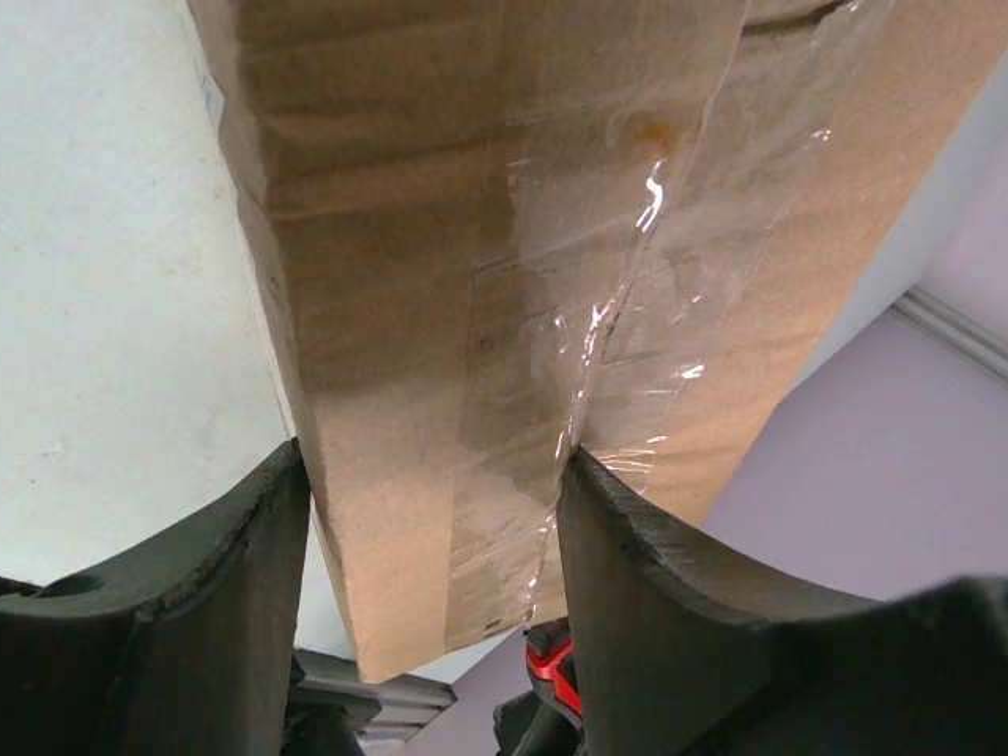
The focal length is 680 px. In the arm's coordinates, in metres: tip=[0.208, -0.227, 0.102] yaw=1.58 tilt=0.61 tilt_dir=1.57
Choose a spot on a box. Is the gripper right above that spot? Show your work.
Box: pixel (452, 284)
Spot straight below the gripper: (436, 459)
Error right in the picture ≈ -0.006 m, ignoring height (the point only appears right of the landing spot because of the viewpoint)
Error up in the picture ≈ 0.067 m
Picture right, in the arm's axes = (cos(yaw), sin(yaw)) = (cos(1.58), sin(1.58)) = (-0.009, 1.000)
Picture up, in the arm's axes = (-sin(yaw), cos(yaw)) = (-1.000, -0.009)
Move = error right × picture right + error up × picture up = -0.006 × (-0.009, 1.000) + 0.067 × (-1.000, -0.009) = (-0.067, -0.007) m
Target = tip + move = (0.208, -0.227) + (-0.067, -0.007) = (0.141, -0.234) m
Distance to move = √((-0.067)² + (-0.007)²) = 0.067 m
Lined up (within 0.02 m)? 0.067 ≥ 0.02, so no
